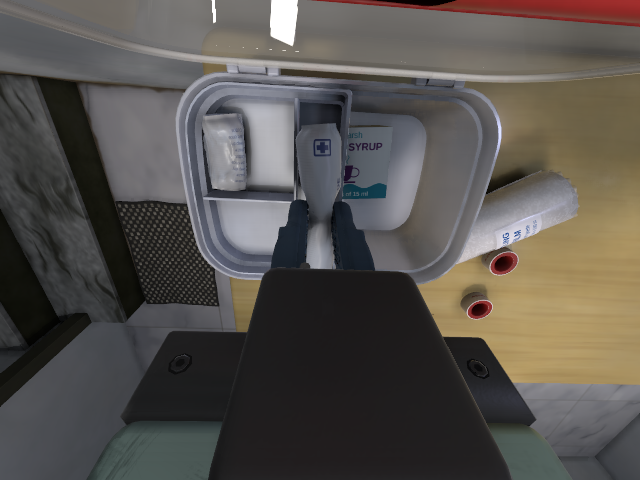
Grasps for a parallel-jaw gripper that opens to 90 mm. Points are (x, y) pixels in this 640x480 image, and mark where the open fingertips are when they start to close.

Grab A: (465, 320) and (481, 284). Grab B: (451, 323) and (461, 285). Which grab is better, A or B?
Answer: A

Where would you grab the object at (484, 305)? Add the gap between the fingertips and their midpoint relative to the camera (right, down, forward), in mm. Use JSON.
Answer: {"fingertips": [[456, 313], [493, 291]], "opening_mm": 55, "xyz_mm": [206, 84, 333]}

